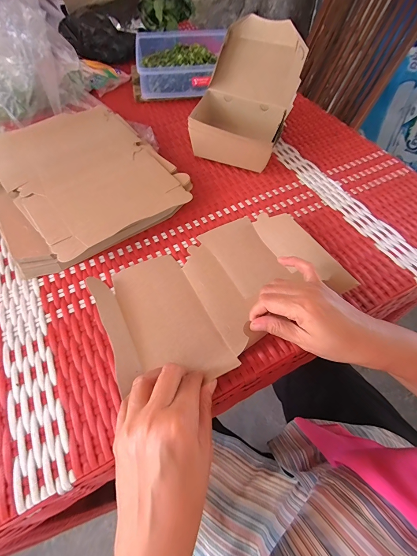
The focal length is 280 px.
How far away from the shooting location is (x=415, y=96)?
1304 mm

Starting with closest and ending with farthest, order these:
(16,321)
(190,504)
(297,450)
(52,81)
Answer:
(190,504), (16,321), (297,450), (52,81)

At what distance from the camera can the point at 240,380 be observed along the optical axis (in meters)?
0.28

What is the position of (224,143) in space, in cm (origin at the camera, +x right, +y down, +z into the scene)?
(2.6, -21.4, 43.9)

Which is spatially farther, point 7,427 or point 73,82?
point 73,82

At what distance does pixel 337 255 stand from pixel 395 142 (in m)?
1.51

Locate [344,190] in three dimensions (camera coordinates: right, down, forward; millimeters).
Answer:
(221, -143, 447)

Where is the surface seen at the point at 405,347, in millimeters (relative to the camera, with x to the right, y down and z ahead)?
(187, 66, 262)

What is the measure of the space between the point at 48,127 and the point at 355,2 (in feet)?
3.85

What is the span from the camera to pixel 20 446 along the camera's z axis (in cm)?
24.8

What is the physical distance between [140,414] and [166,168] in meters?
0.35

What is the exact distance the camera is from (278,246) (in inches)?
14.73

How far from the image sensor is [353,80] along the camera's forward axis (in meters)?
1.08

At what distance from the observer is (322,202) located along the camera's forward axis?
430mm

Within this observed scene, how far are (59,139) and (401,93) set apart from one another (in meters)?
1.62

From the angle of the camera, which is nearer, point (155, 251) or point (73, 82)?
point (155, 251)

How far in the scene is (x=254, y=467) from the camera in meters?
0.40

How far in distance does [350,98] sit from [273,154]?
920mm

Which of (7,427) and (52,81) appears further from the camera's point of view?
(52,81)

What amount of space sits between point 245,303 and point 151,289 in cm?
11.8

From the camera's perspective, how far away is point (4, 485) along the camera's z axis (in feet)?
0.76

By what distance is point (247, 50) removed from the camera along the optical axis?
17.59 inches

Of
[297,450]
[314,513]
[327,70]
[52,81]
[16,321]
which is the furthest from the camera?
[327,70]
